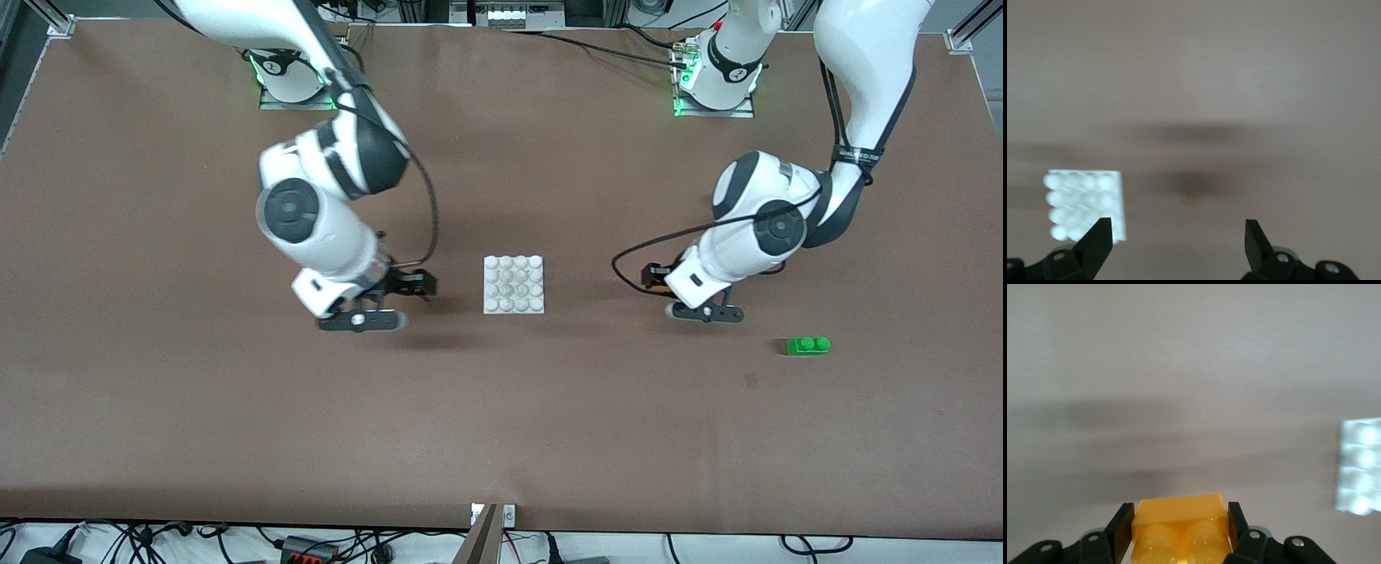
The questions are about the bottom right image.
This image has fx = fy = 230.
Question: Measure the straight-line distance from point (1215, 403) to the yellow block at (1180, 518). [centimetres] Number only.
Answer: 14.4

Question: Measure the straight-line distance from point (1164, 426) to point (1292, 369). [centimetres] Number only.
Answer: 16.3

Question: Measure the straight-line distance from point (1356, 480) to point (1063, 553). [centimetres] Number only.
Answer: 32.1

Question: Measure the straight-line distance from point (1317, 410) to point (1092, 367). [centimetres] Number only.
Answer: 26.4

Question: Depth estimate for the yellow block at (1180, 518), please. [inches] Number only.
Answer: 5.9

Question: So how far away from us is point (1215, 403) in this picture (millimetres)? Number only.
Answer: 259

